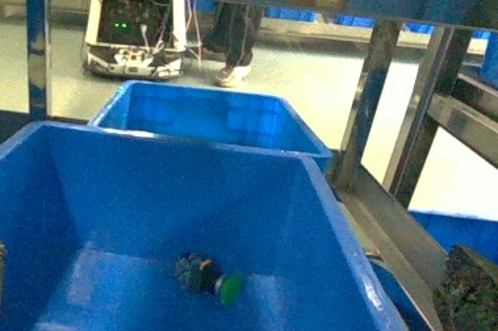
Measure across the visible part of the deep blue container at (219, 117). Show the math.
Actual size ~ 35.8 cm
Opposite edges: (112, 97), (316, 136)
Size in pixels = sqrt((316 - 112)**2 + (136 - 97)**2) = 208 px
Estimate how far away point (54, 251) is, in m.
0.685
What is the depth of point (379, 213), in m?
0.954
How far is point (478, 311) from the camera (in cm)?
8.6
